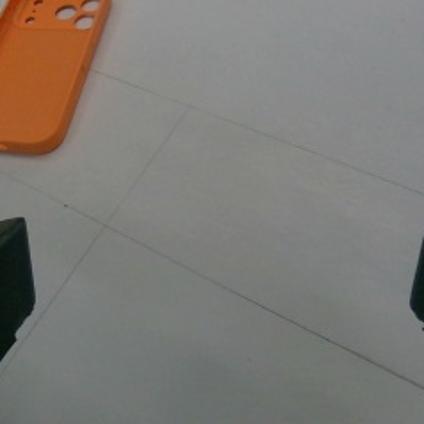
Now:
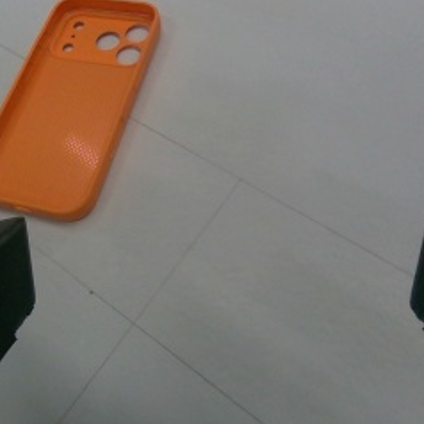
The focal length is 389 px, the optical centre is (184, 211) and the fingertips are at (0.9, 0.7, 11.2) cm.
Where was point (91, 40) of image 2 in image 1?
[51, 12]
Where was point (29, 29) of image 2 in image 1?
out of view
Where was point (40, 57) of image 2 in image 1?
[5, 28]
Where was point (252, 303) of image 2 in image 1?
[207, 197]
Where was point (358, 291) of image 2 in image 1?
[296, 178]
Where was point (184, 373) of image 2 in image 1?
[153, 258]
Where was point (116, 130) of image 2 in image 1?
[78, 78]
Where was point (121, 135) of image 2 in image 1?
[83, 82]
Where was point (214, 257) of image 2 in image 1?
[172, 166]
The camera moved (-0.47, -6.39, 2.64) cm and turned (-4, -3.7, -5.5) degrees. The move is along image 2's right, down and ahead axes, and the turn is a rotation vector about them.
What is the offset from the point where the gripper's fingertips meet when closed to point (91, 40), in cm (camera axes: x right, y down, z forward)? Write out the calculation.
In image 1: (51, 12)
Lens distortion: small
Without the rotation = (51, 12) rotated by (4, 3.7, 5.5) degrees = (95, -31)
Disparity in y = -31 - 40 = -71 px
Pixels from centre = -31 - 211 = -242 px
Depth = (focal length × move down - pixels from centre × move ahead) / disparity = (389 × (-6.39) - (-242) × 2.64) / (-71) = (-2485.71 - (-638.88)) / (-71) = -1846.83 / (-71) = 26.0 cm
Right of the camera = (x - centre x) × depth / focal length = (91 - 184) × 26.0 / 389 = -6.2 cm
Down from the camera = (y - centre y) × depth / focal length = (40 - 211) × 26.0 / 389 = -11.4 cm
From the fingertips = (right, down, depth) - fingertips = (-6.2, -11.4, 26.0) - (0.9, 0.7, 11.2) = (-7.1, -12.1, 14.8) cm
Between the fingers? no
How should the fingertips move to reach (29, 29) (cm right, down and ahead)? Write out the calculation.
In image 1: out of view, so can't triangulate
Depth by eye ≈ 27.3 cm
Right of the camera ≈ -11.0 cm
Down from the camera ≈ -12.9 cm
From the fingertips = (right, down, depth) - fingertips = (-11.0, -12.9, 27.3) - (0.9, 0.7, 11.2) = (-11.9, -13.6, 16.1) cm
Between the fingers? no
